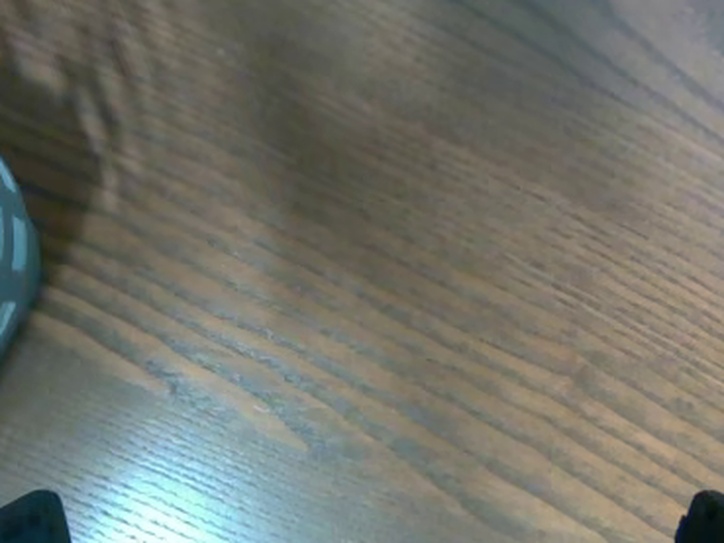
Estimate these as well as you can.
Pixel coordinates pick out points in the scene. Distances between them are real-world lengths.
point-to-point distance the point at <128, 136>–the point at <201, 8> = 0.060 metres.
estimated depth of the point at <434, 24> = 0.275 metres.
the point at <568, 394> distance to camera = 0.266 metres.
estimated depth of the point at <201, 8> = 0.264 metres.
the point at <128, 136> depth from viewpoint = 0.256 metres.
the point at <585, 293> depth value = 0.271 metres.
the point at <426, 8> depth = 0.275 metres.
